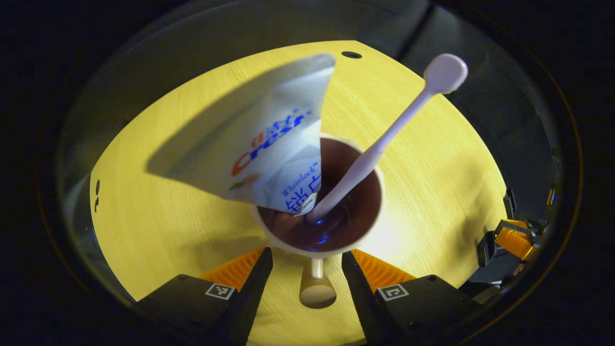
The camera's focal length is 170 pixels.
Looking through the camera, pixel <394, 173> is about 21.8 centimeters away.
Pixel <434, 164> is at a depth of 22.6 centimeters.
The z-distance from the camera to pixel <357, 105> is 25.8 centimeters.
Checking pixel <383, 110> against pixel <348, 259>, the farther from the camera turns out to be pixel <383, 110>.
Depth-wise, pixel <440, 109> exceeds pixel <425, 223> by 8.4 centimeters.
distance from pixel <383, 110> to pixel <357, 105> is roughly 5.0 centimeters
